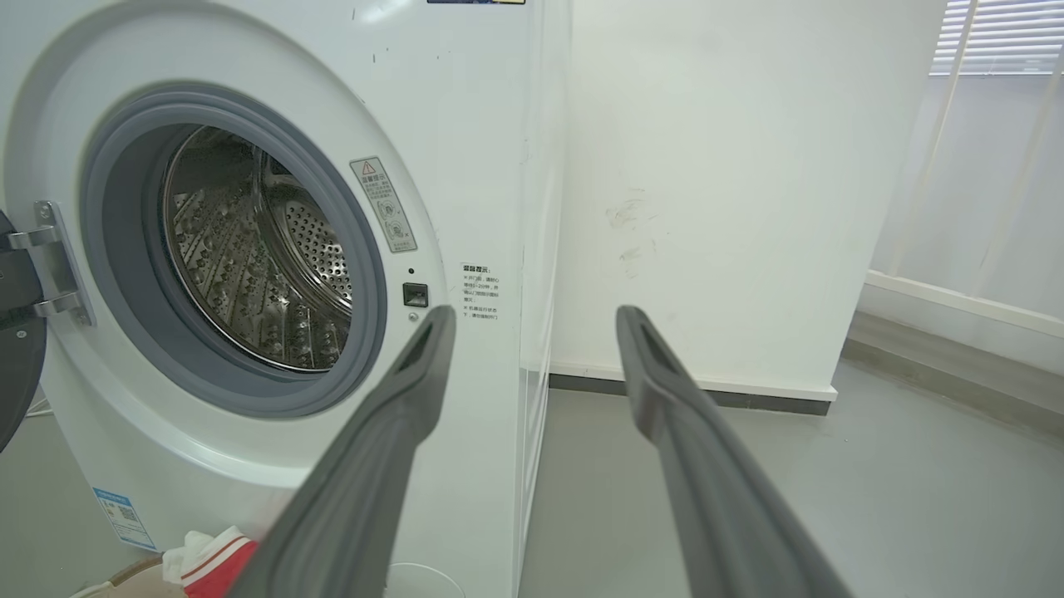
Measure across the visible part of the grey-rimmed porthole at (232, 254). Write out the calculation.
True span ≈ 33.3 cm
Edges: (119, 110), (344, 396)
Apparent span = √((344 − 119)² + (396 − 110)²) = 364 px
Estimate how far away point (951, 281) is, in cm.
117.1
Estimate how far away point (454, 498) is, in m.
0.434
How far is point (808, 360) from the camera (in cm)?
95.8
